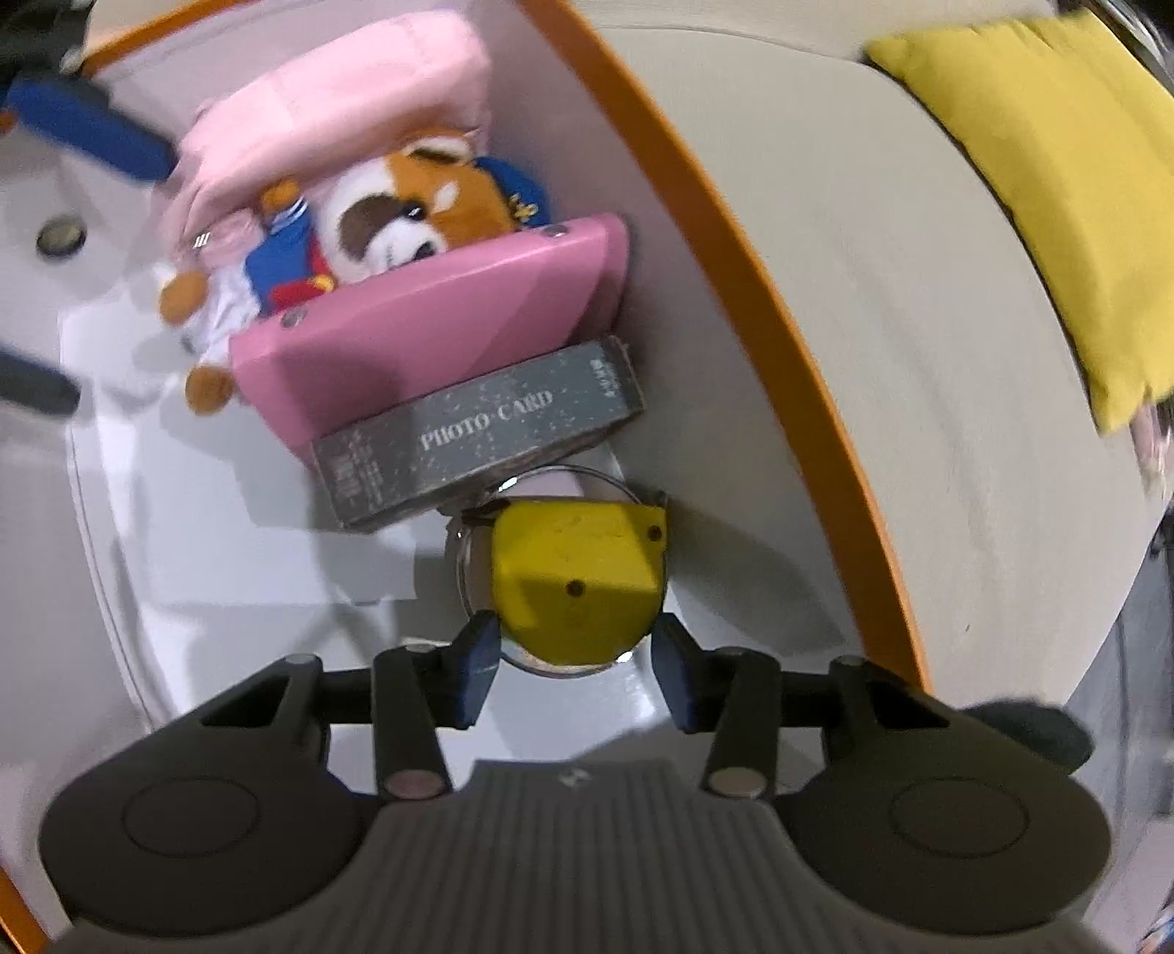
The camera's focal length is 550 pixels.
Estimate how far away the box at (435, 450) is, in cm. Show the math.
Real size ≈ 9.2 cm
Edge pixels: (326, 490), (634, 379)
Apparent size = √((634 - 326)² + (490 - 379)²) = 327 px
Depth = focal length · real size / apparent size = 550 · 9.2 / 327 = 15.5 cm
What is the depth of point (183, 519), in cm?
15.3
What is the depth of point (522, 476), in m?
0.17
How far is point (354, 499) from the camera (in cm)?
13.6
